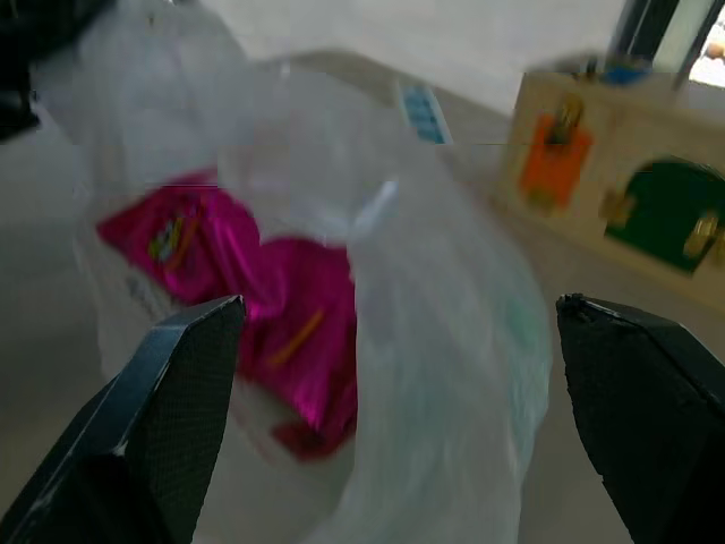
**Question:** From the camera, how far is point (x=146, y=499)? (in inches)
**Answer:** 2.4in.

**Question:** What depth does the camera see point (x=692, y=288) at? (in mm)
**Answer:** 324mm.

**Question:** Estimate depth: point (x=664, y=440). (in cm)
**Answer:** 6.6cm.

